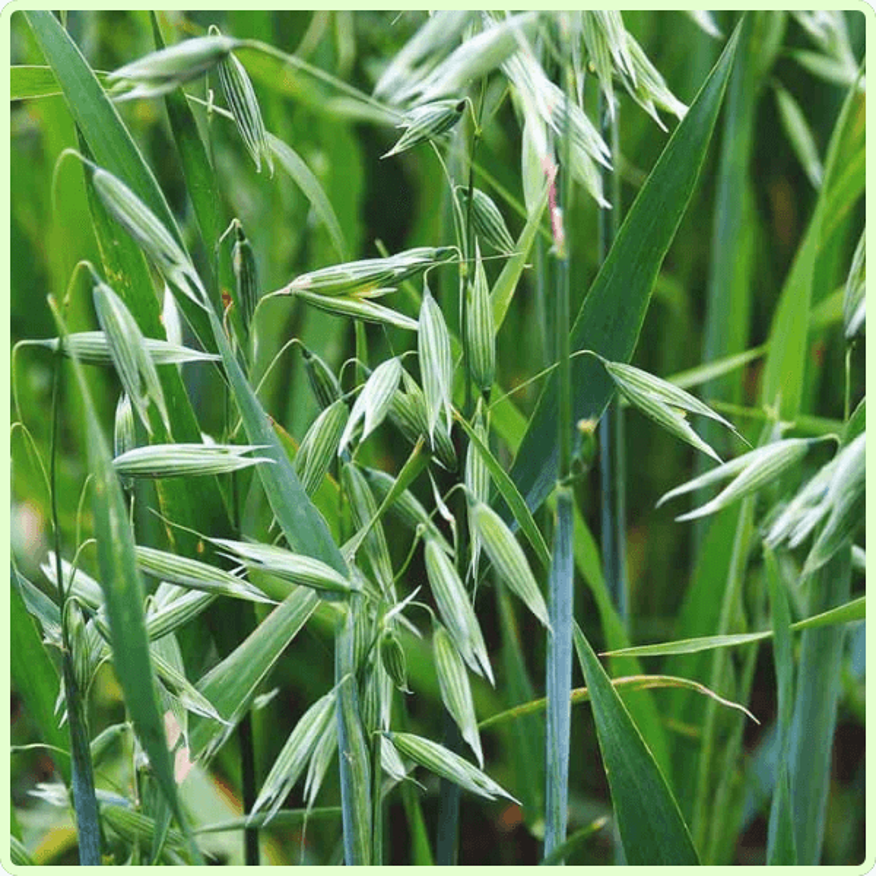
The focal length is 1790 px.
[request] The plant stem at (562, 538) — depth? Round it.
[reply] 0.29 m
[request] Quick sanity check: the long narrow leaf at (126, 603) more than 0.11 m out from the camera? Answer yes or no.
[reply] Yes
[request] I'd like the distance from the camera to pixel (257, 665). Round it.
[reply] 0.31 m
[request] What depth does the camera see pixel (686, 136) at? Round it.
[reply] 0.31 m
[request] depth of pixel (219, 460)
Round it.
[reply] 0.30 m
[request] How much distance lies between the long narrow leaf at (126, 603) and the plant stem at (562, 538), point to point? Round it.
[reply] 0.07 m
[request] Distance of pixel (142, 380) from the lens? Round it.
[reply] 0.29 m
